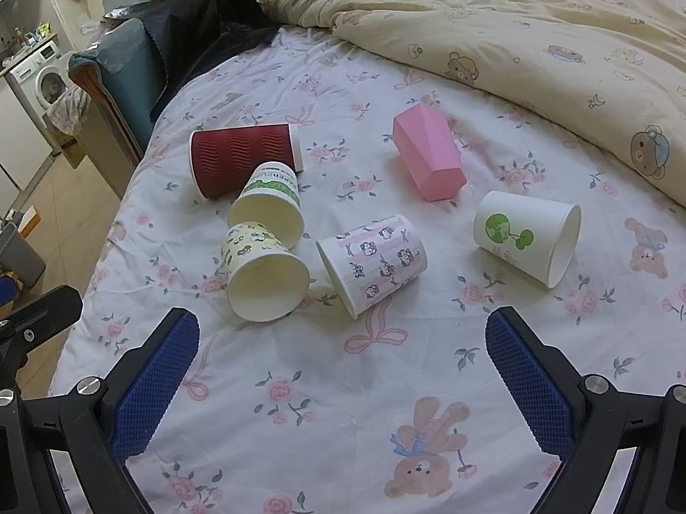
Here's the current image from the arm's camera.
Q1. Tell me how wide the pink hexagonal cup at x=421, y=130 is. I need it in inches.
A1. Approximately 2.3 inches.

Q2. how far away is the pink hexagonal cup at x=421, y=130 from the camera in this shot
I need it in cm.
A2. I'd estimate 36.1 centimeters.

